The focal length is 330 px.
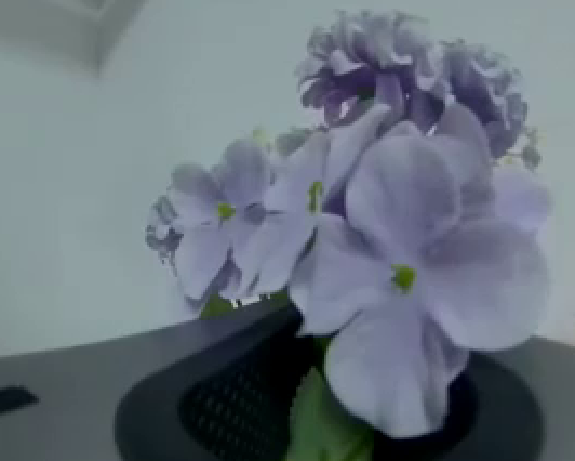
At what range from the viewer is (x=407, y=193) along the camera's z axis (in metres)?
0.078

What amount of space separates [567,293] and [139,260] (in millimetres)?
829

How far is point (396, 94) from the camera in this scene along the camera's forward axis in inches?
3.51

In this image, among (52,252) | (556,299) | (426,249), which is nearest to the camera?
(426,249)

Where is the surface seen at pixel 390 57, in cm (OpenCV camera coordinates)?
(3.1, -5.2, 8.7)

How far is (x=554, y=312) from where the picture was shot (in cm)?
45.3

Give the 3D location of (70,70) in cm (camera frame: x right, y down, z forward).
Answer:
(-52.6, -33.8, 65.3)

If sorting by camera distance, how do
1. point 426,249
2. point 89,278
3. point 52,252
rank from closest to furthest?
point 426,249 < point 52,252 < point 89,278

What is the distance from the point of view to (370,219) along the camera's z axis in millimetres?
82

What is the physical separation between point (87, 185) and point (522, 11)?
0.940 metres

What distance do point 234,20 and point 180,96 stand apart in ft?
0.628

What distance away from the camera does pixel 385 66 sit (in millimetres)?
88

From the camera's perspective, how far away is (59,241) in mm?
621

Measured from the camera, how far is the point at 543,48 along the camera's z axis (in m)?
0.380

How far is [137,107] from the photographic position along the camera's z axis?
67.8cm

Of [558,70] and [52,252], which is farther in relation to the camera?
[52,252]

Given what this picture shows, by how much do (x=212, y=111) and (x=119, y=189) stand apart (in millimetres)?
295

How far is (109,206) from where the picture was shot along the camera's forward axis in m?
0.741

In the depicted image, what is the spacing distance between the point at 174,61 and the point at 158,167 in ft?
0.746

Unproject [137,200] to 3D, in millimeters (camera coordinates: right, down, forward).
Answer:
(-329, -55, 706)

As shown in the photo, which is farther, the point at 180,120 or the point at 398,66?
the point at 180,120

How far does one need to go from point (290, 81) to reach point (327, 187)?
518 mm
